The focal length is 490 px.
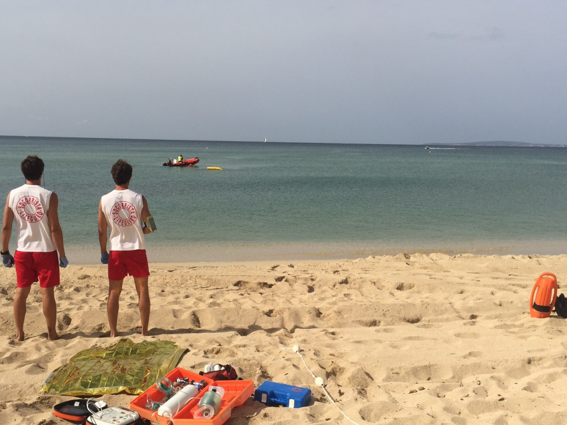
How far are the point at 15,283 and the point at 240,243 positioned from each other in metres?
5.94

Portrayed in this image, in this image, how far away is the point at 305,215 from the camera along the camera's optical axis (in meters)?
16.4

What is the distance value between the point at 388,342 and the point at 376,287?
213cm

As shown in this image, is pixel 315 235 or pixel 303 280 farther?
pixel 315 235

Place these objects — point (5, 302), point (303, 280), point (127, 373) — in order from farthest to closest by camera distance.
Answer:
point (303, 280), point (5, 302), point (127, 373)

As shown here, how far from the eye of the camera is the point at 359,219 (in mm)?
15760

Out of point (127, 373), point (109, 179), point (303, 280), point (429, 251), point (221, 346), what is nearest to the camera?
point (127, 373)

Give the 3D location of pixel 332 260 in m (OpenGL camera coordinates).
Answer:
(1.01, -0.99, -10.32)

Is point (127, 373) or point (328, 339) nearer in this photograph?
point (127, 373)

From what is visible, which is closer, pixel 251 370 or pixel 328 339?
pixel 251 370

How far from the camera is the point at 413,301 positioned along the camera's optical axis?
634 centimetres

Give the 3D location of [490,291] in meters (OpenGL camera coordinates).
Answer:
(2.78, -1.06, -6.69)

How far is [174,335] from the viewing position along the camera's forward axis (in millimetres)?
4941

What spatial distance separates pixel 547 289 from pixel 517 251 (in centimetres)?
680

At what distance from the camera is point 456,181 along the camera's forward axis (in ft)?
106

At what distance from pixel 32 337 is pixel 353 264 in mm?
5756

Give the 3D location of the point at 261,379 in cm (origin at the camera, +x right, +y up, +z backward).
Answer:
(-18, -136, -398)

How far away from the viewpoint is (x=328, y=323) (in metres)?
5.57

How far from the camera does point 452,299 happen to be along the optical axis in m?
6.36

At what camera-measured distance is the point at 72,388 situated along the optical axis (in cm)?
359

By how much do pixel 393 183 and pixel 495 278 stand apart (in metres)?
23.0

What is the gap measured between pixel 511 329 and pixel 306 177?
29.5 metres

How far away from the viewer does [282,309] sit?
19.1 ft
